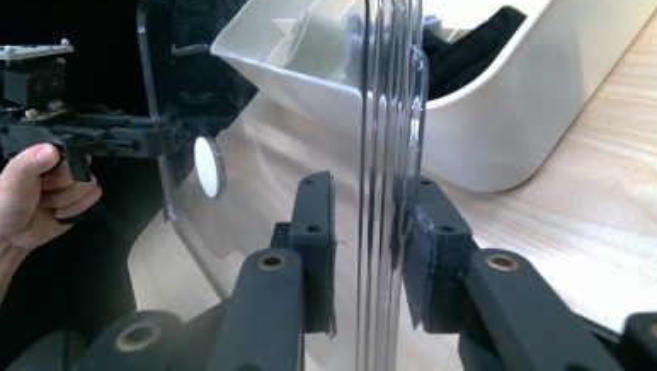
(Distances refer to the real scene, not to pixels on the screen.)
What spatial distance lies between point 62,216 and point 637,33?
1.468ft

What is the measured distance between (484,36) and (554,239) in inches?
3.46

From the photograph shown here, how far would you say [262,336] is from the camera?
0.177ft

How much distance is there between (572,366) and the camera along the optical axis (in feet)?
0.160

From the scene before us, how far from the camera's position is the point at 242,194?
31.6cm

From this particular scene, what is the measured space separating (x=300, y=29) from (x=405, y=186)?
18.2cm

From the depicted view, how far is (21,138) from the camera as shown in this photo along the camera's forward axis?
0.297 m

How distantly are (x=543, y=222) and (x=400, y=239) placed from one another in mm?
109

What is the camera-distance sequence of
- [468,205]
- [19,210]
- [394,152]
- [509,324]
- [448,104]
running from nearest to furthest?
[509,324] → [394,152] → [448,104] → [468,205] → [19,210]

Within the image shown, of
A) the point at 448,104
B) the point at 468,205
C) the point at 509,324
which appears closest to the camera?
the point at 509,324

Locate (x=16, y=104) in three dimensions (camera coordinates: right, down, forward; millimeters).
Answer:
(-264, -68, 311)

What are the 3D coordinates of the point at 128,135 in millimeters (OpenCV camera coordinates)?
(-167, -42, 309)

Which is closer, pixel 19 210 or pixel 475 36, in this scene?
pixel 475 36

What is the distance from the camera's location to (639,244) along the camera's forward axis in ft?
0.443

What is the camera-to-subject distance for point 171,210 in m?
0.364

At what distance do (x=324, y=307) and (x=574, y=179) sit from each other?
0.140 m

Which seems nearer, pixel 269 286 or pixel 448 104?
pixel 269 286

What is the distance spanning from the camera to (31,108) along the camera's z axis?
0.308 metres

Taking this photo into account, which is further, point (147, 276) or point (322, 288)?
point (147, 276)

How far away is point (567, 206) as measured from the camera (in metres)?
0.157

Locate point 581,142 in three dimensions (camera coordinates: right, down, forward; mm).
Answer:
(116, -20, 167)

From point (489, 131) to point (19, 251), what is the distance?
0.427 m

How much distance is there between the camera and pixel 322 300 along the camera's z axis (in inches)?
3.05
